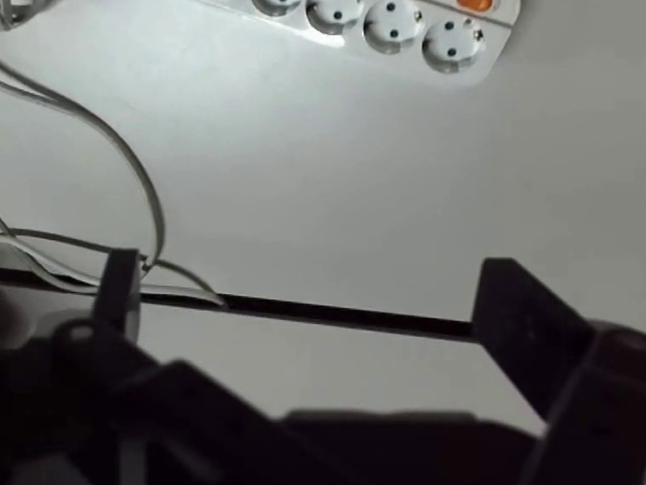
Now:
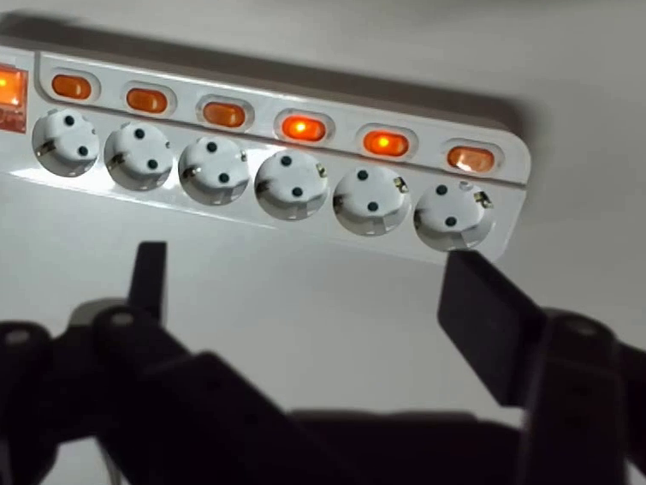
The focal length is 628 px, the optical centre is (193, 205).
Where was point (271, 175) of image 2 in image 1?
out of view
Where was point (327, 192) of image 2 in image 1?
[360, 17]
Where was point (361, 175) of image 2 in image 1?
[389, 6]
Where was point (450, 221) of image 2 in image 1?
[451, 52]
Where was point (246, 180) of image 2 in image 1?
[300, 1]
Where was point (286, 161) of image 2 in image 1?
out of view
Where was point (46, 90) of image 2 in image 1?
out of view
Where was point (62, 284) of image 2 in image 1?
[141, 75]
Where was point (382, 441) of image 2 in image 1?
on the gripper
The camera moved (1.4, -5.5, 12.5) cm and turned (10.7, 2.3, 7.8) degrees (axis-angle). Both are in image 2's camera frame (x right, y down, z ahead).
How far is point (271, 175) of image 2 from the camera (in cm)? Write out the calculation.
Same point in image 1: out of view, so can't triangulate
Depth by eye ≈ 34.6 cm
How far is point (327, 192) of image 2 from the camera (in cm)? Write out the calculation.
Same point in image 1: (360, 17)
Lens distortion: small
Corrected for the turn = (360, 17) rotated by (-10.7, -2.3, -7.8) degrees = (309, 122)
Shift in y = 122 - 192 = -70 px
Pixels from centre = 122 - 205 = -83 px
Depth = (focal length × move down - pixels from centre × move ahead) / shift = (628 × (-5.5) - (-83) × 12.5) / (-70) = (-3454 - (-1037.5)) / (-70) = -2416.5 / (-70) = 34.5 cm
